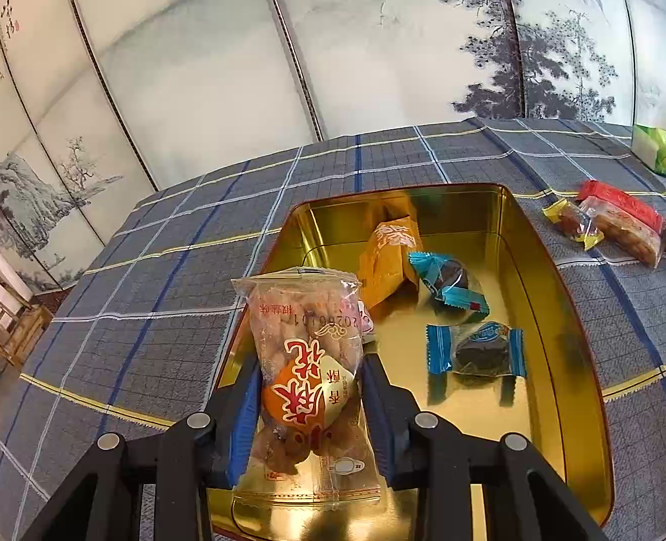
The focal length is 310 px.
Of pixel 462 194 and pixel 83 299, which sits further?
pixel 83 299

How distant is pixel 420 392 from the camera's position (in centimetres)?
16.1

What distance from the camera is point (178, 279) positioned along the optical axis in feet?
1.01

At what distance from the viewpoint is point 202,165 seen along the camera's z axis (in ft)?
2.39

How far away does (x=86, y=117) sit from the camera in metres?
0.62

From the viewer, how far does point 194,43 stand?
0.51m

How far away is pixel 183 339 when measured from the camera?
9.28 inches

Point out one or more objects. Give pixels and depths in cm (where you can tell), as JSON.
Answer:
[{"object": "yellow-wrapped sweet", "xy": [569, 217], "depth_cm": 20.9}, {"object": "red packet", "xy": [621, 202]}, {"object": "clear biscuit packet", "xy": [621, 230]}, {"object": "orange packet", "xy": [388, 256], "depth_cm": 20.6}, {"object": "gold tin", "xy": [562, 323], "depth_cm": 12.9}]

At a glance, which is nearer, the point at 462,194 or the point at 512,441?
the point at 512,441

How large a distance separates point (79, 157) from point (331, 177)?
36.86 inches

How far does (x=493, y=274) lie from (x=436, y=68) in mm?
556

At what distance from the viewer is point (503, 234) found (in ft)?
0.73

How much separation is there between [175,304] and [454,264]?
0.25 metres

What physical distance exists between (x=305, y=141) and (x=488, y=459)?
72.4 cm

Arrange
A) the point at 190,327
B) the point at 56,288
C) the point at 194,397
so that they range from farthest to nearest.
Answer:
the point at 56,288, the point at 190,327, the point at 194,397

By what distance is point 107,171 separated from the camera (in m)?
0.76

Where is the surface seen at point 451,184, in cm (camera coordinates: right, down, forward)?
(9.3, -6.7, 22.3)

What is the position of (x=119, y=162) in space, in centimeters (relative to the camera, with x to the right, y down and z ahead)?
(-63.1, -33.4, 72.8)
